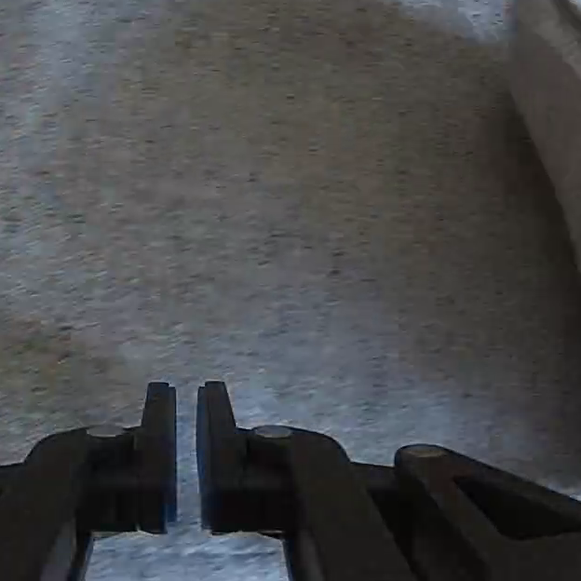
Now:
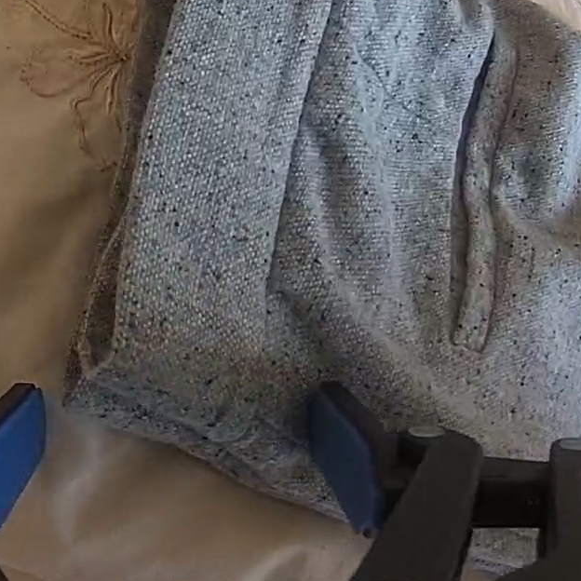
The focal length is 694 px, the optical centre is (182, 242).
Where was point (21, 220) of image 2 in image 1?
out of view
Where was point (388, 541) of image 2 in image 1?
on the gripper
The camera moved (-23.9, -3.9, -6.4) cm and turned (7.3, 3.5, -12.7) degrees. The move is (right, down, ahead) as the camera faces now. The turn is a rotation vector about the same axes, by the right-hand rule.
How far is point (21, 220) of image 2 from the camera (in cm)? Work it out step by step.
Match in image 1: out of view, so can't triangulate
Estimated depth ≈ 16.6 cm
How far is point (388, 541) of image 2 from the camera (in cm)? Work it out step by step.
Match in image 1: it moves with the camera, so can't triangulate
Estimated depth ≈ 7.0 cm
